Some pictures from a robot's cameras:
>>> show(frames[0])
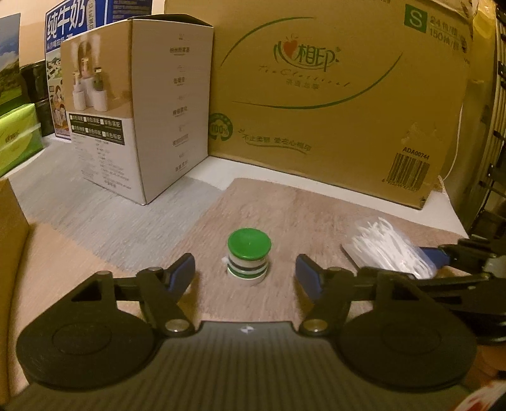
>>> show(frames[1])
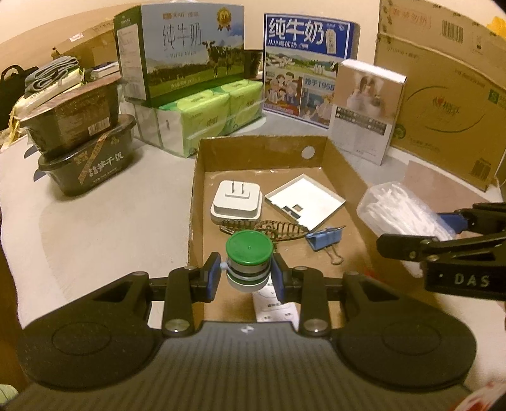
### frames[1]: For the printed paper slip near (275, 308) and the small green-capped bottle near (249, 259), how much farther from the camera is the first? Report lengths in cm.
6.7 centimeters.

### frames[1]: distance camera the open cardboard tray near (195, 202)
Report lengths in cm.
24.9 centimeters.

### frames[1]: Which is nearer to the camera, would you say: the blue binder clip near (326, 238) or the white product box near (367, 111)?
The blue binder clip.

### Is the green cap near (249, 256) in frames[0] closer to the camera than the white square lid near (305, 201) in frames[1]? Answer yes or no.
Yes.

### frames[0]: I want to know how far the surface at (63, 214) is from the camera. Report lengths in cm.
19.7 centimeters.

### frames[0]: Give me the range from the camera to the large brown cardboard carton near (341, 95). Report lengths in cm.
22.7 centimeters.

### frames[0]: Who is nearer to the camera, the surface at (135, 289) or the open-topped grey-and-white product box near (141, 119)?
The surface at (135, 289).

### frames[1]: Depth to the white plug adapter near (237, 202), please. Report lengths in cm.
29.0 centimeters.

